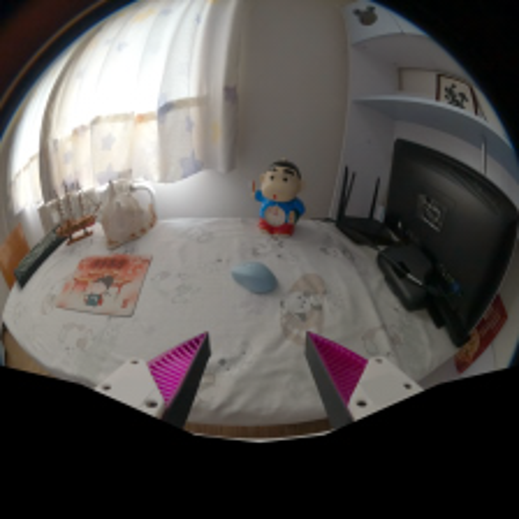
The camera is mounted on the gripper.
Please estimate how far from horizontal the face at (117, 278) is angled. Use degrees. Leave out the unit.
2
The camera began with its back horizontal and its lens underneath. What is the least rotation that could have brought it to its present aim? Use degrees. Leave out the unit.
53
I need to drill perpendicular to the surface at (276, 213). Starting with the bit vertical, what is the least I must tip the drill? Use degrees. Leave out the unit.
90
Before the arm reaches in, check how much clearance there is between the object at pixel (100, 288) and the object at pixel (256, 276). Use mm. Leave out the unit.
291
